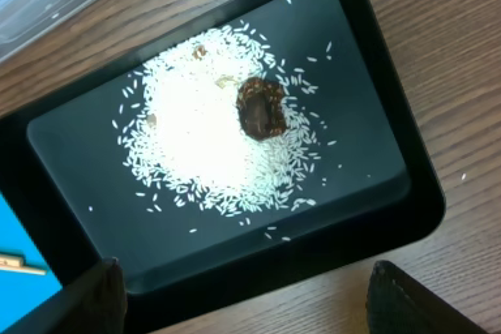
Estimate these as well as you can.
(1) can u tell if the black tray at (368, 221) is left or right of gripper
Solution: Right, I think.
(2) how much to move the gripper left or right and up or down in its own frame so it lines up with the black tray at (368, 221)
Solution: Go 9.0 centimeters to the right and 12.1 centimeters down.
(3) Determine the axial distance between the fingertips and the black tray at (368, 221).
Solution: Around 18.4 centimeters to go.
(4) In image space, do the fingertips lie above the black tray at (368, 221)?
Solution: No.
